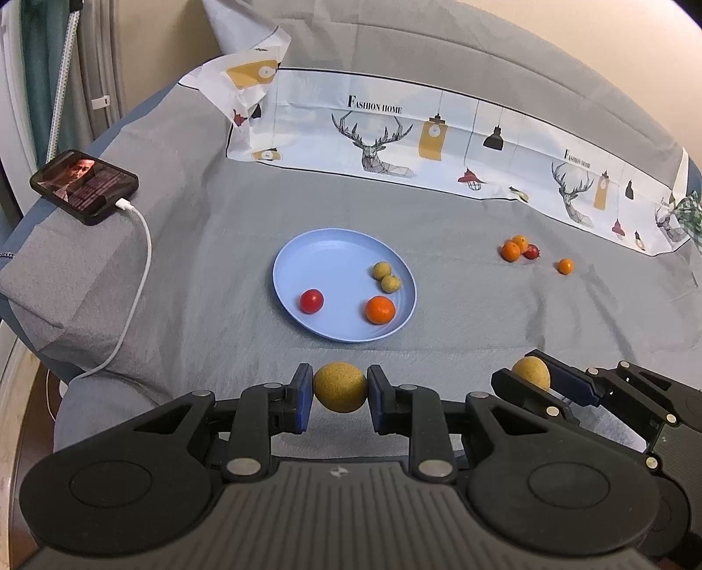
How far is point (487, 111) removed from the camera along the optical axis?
2.119 feet

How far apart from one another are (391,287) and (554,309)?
1.050 feet

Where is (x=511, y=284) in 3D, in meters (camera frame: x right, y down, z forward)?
(0.297, -0.015, 0.520)

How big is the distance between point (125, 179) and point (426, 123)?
654 mm

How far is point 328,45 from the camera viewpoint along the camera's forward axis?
55.3 centimetres

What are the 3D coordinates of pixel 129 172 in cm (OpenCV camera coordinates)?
(-22.6, -12.8, 27.6)

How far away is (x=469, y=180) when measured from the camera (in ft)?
2.311

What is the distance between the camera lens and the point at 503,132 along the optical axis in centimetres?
67.7

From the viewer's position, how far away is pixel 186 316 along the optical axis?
0.370m

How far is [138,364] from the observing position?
258mm

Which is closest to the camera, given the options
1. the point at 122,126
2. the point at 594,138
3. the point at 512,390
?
the point at 512,390

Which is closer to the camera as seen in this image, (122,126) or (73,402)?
(73,402)

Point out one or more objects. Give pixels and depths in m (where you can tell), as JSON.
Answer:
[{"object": "white cable", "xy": [148, 255]}, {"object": "red tomato-like fruit", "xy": [311, 301], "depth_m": 0.395}, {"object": "grey cloth", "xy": [210, 245], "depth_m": 0.449}, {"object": "single small orange", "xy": [566, 265], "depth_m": 0.564}, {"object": "yellow-brown round fruit", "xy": [340, 393], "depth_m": 0.129}]

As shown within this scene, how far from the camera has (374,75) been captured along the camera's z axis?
60.4 centimetres

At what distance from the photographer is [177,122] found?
0.388m

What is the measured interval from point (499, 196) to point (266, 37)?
2.059ft

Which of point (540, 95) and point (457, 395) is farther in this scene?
point (540, 95)

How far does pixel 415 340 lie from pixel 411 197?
33.0cm
